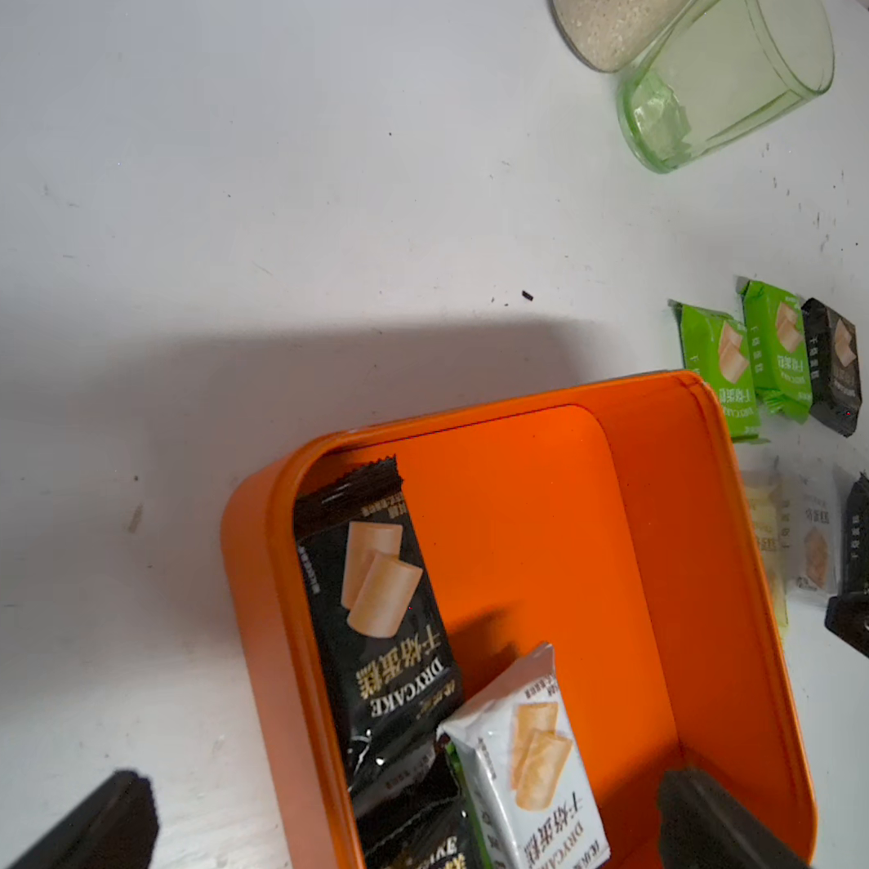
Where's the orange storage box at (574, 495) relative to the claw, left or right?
right
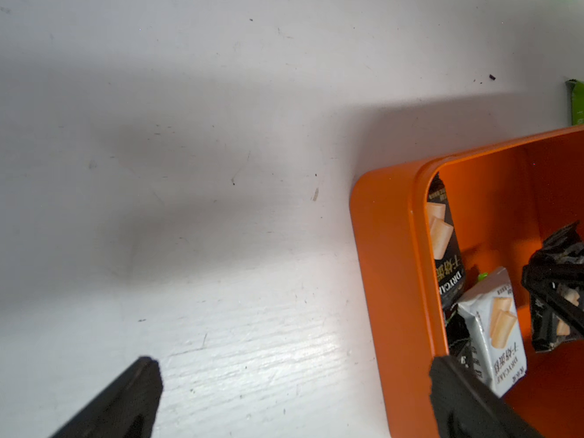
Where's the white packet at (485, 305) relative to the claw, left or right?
right
